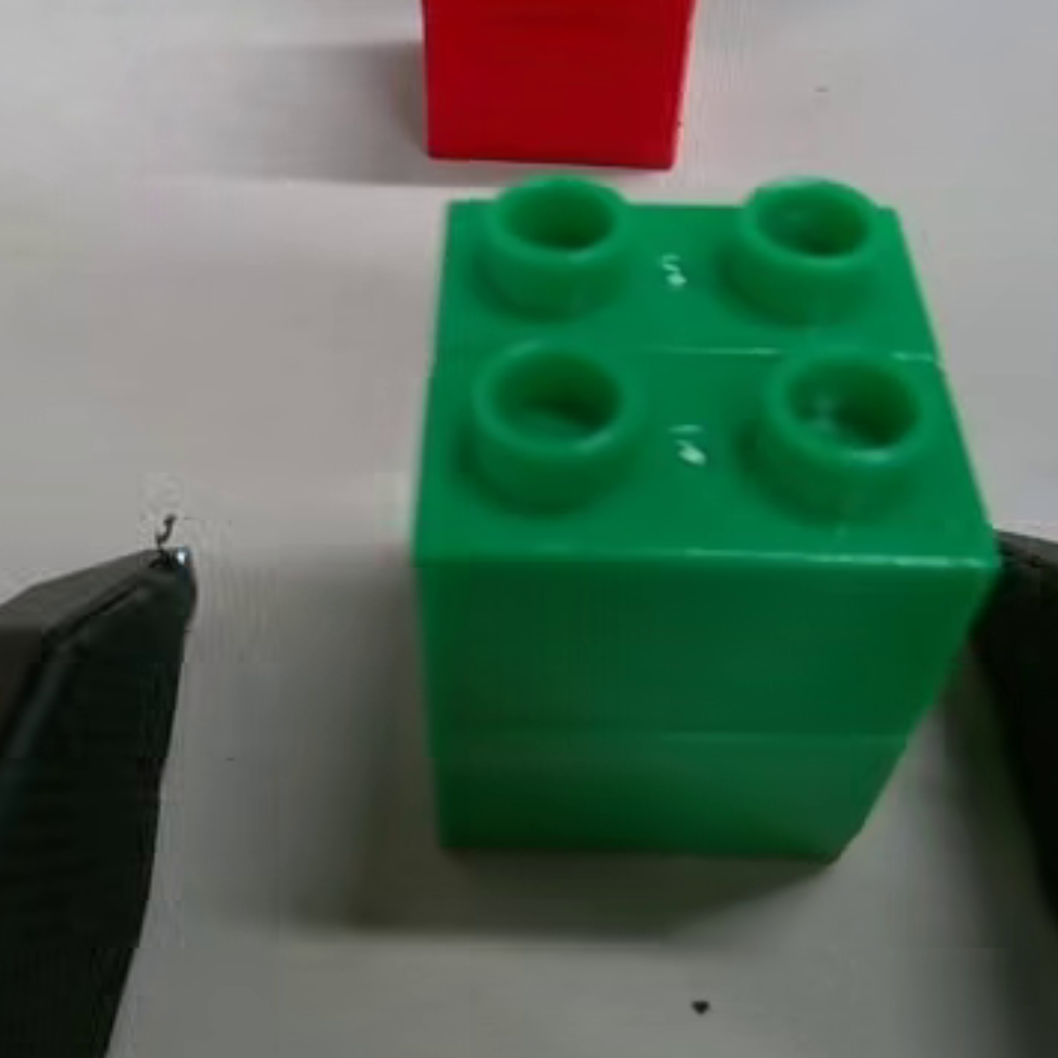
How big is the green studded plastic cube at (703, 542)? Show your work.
True size ≈ 4.7 cm
Opposite edges: (700, 850), (708, 208)
Size in the image = √((708 - 700)² + (850 - 208)²) = 642 px
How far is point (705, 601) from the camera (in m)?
0.068
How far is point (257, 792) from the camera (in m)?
0.094
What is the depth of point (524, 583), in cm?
6.7
